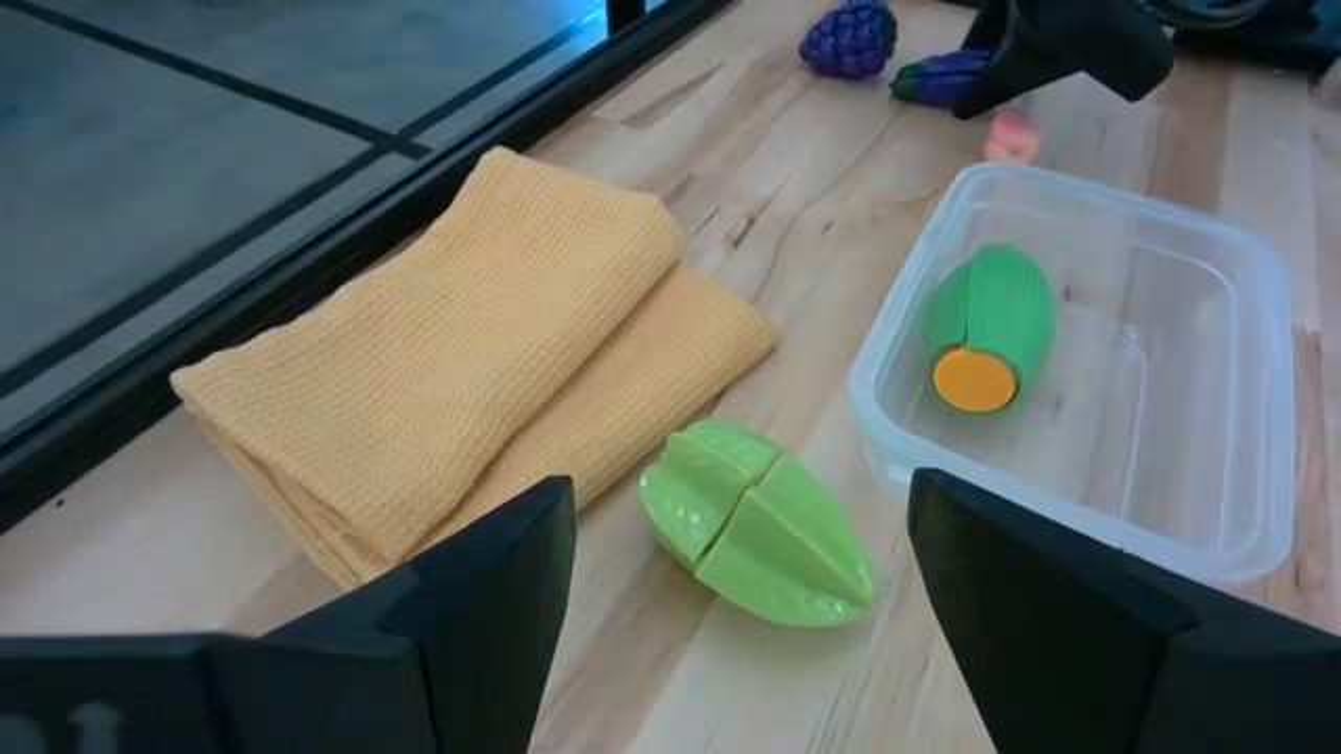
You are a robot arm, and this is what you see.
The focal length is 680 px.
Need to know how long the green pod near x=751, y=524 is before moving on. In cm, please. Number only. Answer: 7.7
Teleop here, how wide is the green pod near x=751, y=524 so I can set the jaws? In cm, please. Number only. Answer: 4.6
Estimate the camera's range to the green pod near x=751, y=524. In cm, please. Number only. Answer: 20.1
